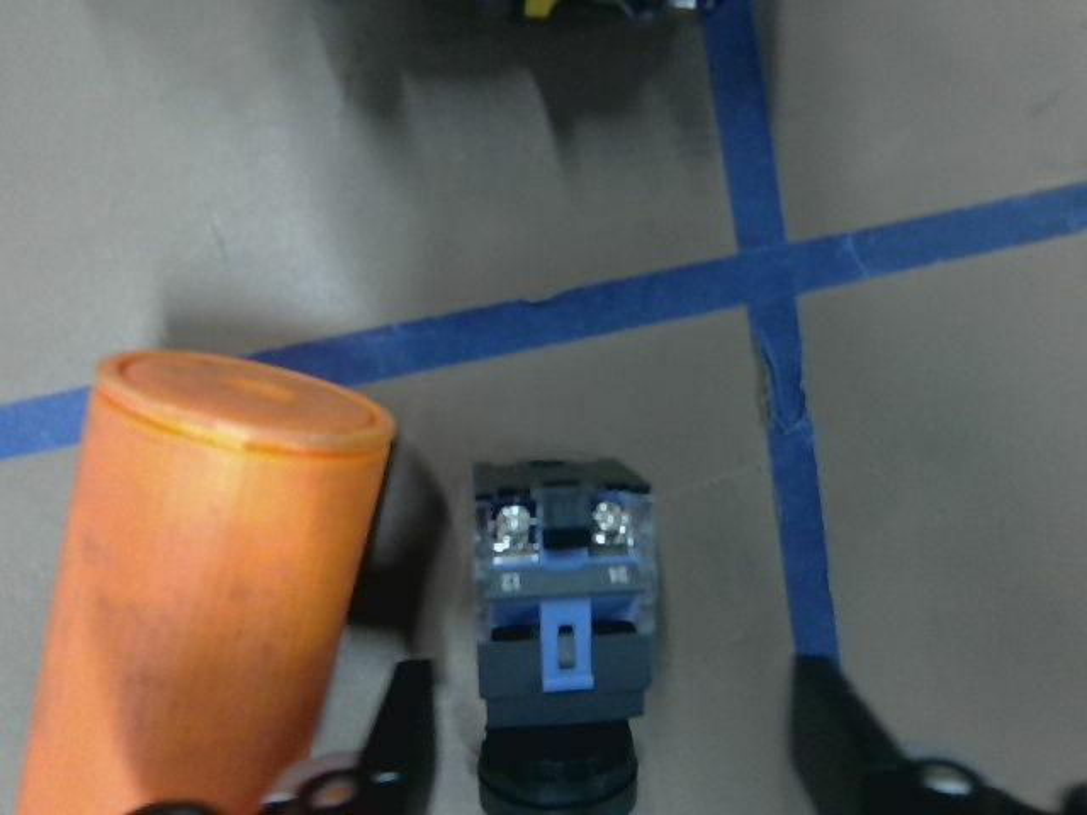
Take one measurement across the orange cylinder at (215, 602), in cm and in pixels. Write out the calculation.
True size ≈ 4.4 cm
Edges: (58, 573), (342, 626)
Size in the image = sqrt((342 - 58)^2 + (626 - 573)^2) = 289 px
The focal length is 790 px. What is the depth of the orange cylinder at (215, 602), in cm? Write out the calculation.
Distance = focal length * true size / size in the image = 790 * 4.4 / 289 = 12.0 cm
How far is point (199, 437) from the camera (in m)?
0.109
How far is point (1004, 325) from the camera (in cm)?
16.6
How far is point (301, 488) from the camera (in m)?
0.115
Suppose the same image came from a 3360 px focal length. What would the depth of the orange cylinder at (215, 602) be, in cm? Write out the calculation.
Distance = focal length * true size / size in the image = 3360 * 4.4 / 289 = 51.2 cm
